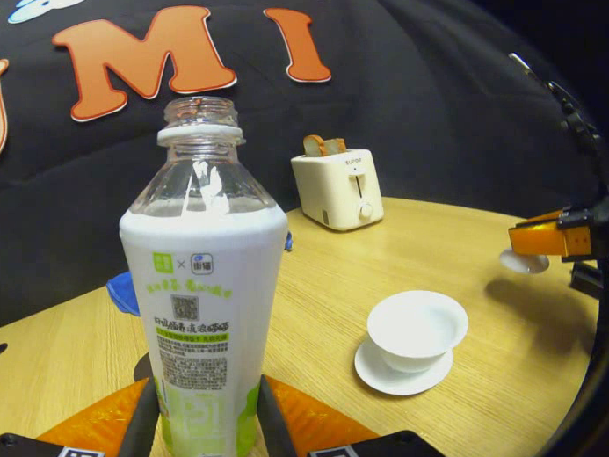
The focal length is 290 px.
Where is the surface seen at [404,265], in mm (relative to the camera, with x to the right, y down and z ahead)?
(162, 60, 424)

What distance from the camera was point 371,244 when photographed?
0.52m

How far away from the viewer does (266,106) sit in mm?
676

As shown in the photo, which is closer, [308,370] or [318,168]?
[308,370]

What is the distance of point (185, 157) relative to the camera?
3.49 inches

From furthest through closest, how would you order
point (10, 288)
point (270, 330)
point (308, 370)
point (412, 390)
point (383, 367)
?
point (10, 288) > point (270, 330) > point (308, 370) > point (383, 367) > point (412, 390)

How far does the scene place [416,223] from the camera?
1.925ft

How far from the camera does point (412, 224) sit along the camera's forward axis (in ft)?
1.92

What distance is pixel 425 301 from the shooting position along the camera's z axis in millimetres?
239

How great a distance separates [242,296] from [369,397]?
19.3cm

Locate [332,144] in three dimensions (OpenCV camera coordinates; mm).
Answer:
(78, -221, 640)

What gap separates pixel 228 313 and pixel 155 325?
28mm

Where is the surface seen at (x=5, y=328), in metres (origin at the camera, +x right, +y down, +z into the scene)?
(-0.656, 0.250, 0.321)

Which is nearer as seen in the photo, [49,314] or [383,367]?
[383,367]

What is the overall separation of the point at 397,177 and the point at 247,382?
973mm

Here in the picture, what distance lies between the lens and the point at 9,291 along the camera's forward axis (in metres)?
0.36

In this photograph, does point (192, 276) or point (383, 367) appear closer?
point (192, 276)

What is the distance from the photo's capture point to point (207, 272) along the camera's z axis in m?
0.08

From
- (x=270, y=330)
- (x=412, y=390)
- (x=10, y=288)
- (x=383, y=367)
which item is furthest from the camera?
(x=10, y=288)

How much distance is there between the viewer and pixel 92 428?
54 mm

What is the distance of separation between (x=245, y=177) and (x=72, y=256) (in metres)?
0.61

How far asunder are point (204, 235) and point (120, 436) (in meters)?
0.09

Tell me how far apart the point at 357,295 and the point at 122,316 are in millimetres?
369
